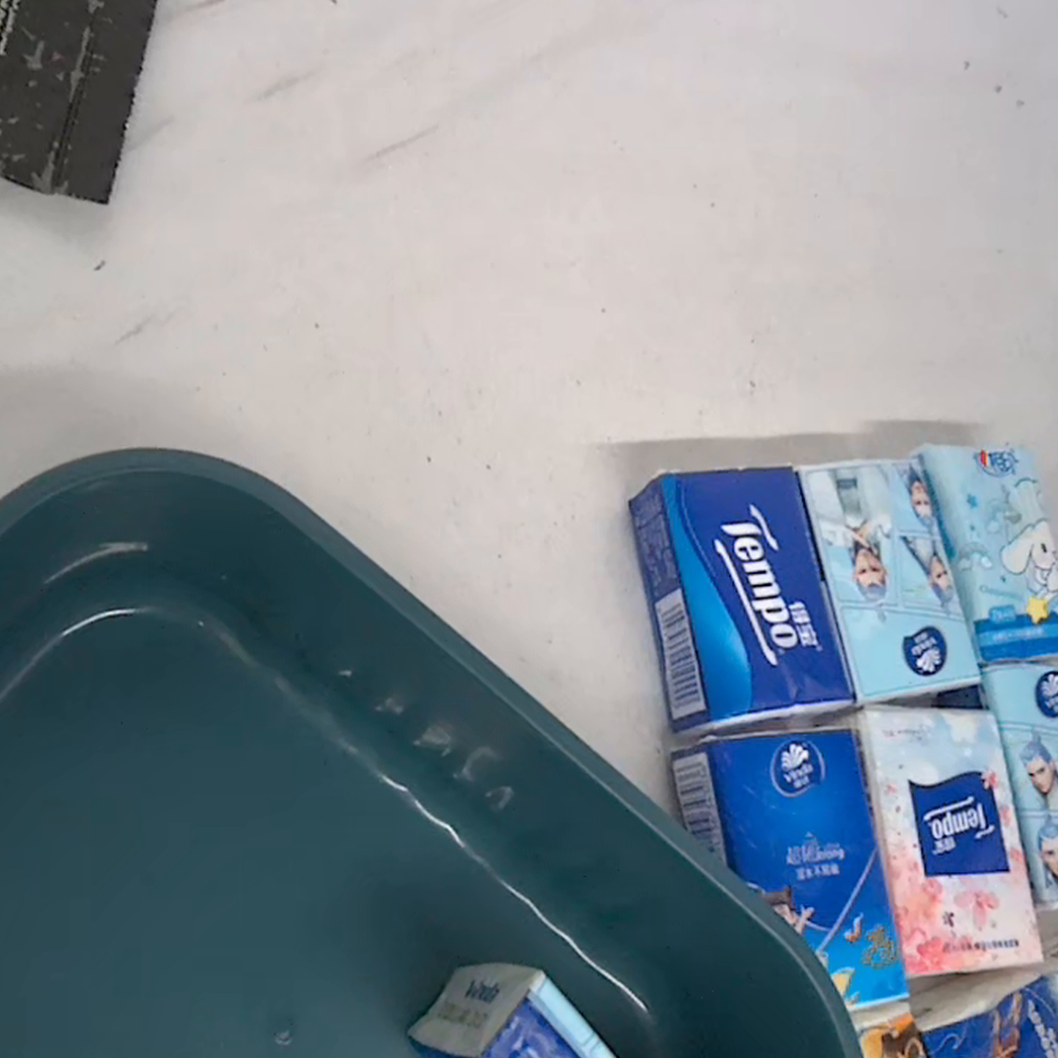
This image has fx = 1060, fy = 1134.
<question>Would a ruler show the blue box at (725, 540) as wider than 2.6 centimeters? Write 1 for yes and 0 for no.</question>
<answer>1</answer>
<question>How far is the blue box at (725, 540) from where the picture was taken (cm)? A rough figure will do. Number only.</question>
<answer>32</answer>
